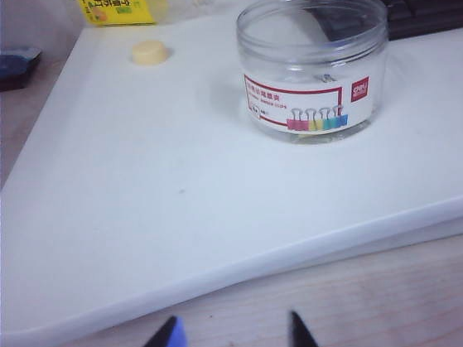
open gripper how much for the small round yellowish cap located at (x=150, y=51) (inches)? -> Around 1.3 inches, I'd say.
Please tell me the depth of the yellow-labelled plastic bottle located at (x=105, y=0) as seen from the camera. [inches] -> I'd say 17.1 inches.
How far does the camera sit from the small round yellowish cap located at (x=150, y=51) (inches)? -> It's roughly 14.5 inches from the lens.
